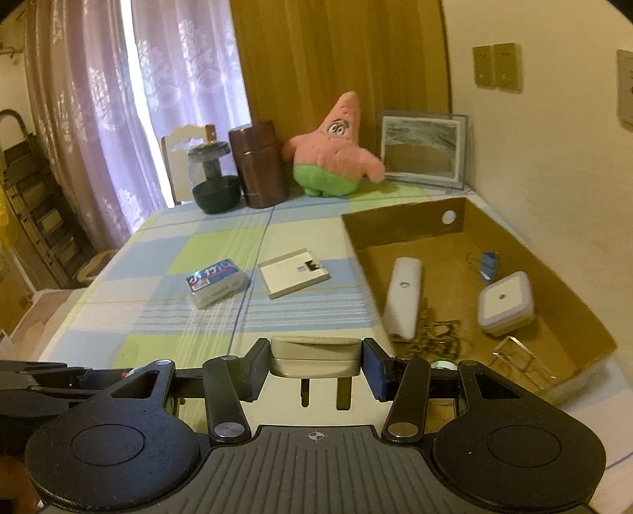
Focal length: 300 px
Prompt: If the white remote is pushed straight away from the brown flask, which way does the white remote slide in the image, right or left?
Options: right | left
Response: right

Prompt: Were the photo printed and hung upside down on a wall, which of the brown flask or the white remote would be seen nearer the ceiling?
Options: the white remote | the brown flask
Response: the white remote

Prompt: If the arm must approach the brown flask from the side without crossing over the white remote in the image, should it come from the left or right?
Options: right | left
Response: left

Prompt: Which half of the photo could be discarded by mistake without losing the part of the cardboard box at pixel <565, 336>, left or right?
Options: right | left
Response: left

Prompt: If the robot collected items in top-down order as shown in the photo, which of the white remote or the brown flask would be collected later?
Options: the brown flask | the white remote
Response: the white remote

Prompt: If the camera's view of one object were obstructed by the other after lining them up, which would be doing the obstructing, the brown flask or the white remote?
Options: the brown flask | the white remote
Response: the white remote

